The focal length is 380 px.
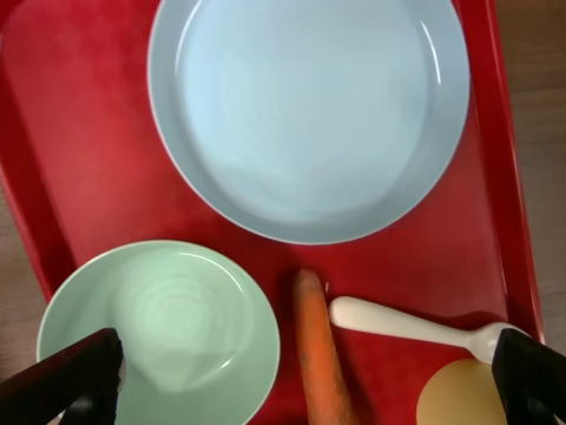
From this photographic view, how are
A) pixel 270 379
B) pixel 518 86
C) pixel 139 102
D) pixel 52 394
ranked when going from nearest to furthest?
pixel 52 394 → pixel 270 379 → pixel 139 102 → pixel 518 86

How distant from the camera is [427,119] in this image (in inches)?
9.47

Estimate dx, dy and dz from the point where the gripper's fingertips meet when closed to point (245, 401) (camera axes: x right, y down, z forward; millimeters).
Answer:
(-27, 73, 123)

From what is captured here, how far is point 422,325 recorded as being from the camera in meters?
0.25

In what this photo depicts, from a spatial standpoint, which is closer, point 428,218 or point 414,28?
point 414,28

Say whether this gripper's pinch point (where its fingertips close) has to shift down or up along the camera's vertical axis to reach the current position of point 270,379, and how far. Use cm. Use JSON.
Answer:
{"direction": "down", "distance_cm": 5.7}

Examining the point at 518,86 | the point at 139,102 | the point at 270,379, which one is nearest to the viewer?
the point at 270,379

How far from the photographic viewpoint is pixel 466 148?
25.1cm

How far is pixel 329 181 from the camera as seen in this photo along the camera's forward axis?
0.24 m

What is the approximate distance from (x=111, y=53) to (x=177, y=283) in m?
0.14

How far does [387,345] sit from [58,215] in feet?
0.74

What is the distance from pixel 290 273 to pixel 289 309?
2.5 centimetres

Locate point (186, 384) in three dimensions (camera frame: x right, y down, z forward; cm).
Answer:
(-6.1, 11.0, 24.9)

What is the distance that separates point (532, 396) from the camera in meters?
0.08

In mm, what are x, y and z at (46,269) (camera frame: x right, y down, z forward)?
(-132, 32, 223)

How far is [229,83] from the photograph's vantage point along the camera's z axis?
0.23 metres

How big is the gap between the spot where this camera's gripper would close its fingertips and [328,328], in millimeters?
151

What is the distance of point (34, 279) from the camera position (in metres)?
0.24

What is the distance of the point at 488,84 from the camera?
9.31 inches

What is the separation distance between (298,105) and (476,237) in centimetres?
15.4

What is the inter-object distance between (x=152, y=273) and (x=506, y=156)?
0.781ft

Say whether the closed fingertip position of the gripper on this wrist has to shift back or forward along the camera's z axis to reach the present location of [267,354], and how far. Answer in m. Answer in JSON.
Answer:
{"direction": "forward", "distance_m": 0.126}

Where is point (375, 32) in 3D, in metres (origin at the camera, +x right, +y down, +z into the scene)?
(0.058, -0.112, 0.233)

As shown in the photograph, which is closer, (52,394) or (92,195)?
(52,394)

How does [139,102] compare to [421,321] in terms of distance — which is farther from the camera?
[421,321]

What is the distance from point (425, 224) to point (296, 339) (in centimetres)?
11.5

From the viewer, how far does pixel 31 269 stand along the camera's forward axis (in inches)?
9.38
